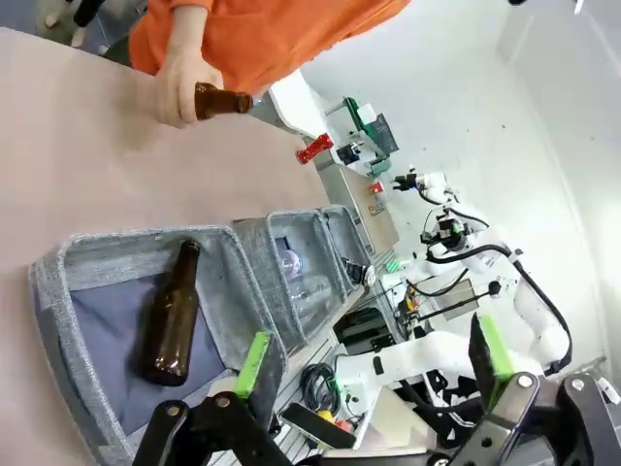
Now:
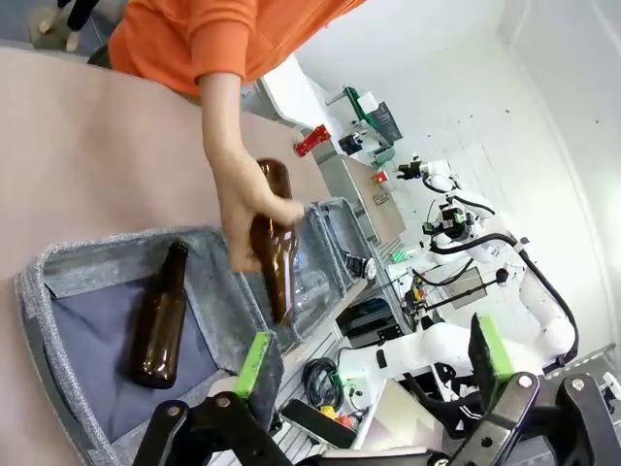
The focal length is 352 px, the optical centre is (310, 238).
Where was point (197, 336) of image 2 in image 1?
[206, 335]
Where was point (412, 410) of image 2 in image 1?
[407, 417]
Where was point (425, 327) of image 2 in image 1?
[418, 336]
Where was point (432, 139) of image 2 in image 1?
[428, 152]
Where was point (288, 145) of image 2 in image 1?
[292, 152]
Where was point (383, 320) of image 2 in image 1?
[376, 330]
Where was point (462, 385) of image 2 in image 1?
[453, 395]
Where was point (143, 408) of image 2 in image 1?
[151, 405]
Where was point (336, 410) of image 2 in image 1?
[333, 415]
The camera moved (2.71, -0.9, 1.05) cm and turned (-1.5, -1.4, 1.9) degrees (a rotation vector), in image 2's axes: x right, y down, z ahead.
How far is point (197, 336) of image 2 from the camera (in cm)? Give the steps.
Same point in image 1: (206, 335)
Lens distortion: too large to triangulate
Depth by eye ≈ 45.3 cm
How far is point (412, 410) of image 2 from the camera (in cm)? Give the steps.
Same point in image 1: (407, 417)
Lens distortion: too large to triangulate
Depth by eye ≈ 118.4 cm
